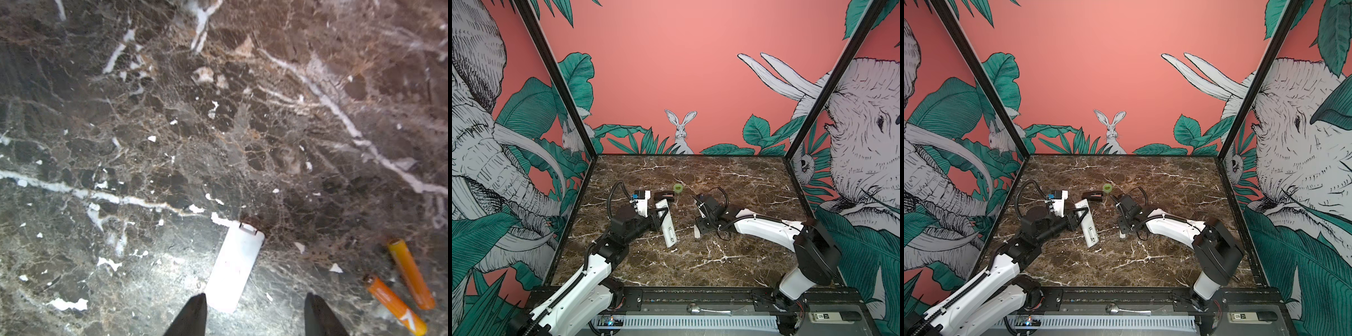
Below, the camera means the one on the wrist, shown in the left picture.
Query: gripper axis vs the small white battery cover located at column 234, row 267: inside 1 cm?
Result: no
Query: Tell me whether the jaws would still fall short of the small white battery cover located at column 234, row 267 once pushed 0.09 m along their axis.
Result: no
